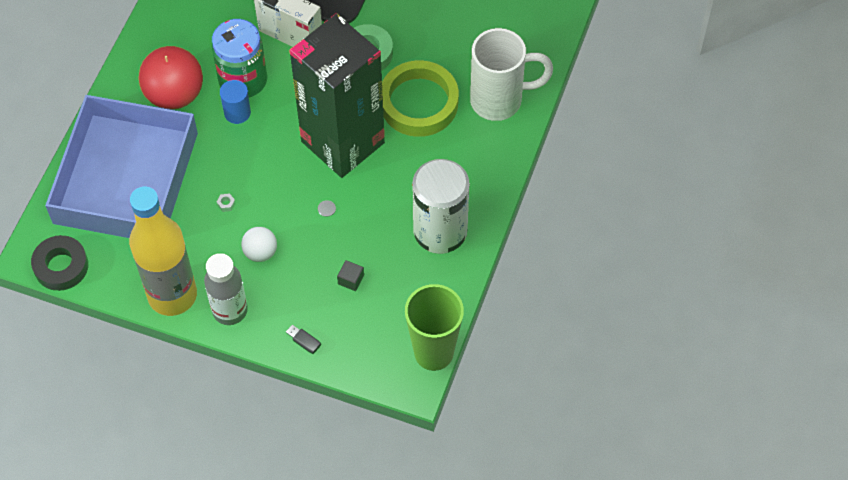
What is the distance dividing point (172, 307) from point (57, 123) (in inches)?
47.94

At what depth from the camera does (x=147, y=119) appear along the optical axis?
7.025 feet

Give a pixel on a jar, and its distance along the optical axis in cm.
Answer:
(239, 55), 209.2 cm

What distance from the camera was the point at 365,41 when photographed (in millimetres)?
1969

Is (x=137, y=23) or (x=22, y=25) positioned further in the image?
(x=22, y=25)

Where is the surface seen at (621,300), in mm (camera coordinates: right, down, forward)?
(344, 105, 2956)

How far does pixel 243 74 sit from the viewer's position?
2.122 meters

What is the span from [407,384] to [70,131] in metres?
0.552

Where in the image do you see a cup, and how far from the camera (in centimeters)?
[434,318], 197.9 centimeters

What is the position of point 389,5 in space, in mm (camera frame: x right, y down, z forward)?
(-46, -310, 2245)

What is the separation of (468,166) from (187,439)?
94.1 centimetres

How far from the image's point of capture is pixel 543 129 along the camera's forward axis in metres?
2.153

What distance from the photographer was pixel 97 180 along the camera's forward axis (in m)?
2.116

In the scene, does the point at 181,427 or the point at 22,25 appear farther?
the point at 22,25

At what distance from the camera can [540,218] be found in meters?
3.033

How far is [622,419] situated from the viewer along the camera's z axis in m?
2.851

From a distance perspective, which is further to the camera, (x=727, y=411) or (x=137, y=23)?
(x=727, y=411)

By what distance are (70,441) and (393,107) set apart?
40.13 inches

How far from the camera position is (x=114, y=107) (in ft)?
6.995
